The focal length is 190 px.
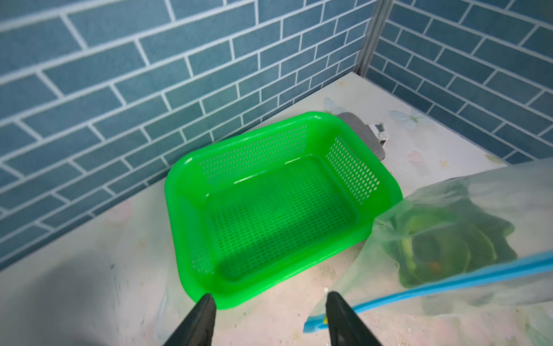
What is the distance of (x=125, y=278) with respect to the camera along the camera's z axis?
35.4 centimetres

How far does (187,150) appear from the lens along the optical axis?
0.460 meters

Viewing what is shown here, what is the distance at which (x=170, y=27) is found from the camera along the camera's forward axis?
0.963ft

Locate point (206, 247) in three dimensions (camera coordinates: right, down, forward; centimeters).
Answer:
(-11.9, 10.9, 36.4)

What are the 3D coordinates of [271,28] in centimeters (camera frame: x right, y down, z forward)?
(0.1, -29.9, 39.4)

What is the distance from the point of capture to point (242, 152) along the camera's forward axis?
39.8 cm

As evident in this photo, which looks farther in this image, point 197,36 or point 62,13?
point 197,36

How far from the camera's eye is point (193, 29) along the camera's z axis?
1.027ft

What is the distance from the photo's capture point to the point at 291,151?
1.474ft

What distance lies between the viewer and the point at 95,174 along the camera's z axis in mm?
366

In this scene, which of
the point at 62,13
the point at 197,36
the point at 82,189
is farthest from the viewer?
the point at 82,189

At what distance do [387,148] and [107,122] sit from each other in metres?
0.600

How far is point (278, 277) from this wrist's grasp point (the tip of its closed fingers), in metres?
0.182

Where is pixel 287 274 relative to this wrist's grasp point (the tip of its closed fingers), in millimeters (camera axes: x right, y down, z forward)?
(24, 64, 172)

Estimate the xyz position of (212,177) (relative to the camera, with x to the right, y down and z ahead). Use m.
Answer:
(-0.121, -0.015, 0.408)

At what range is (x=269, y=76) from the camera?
473mm

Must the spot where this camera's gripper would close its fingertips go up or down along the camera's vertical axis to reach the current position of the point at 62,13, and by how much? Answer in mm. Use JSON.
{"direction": "up", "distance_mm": 236}

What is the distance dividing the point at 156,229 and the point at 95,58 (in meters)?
0.281

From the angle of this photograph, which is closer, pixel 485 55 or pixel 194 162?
pixel 194 162

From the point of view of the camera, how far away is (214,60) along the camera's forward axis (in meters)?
0.366

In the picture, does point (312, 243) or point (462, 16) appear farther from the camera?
point (462, 16)

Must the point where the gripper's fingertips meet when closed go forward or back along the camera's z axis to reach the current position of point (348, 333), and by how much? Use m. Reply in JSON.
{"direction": "back", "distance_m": 0.028}

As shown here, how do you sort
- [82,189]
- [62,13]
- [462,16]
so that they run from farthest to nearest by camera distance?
[462,16] > [82,189] > [62,13]

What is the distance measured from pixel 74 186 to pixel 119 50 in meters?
0.248

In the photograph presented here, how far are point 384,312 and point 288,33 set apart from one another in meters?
0.544

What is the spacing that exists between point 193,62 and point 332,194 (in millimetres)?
363

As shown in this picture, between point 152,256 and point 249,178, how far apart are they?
240 mm
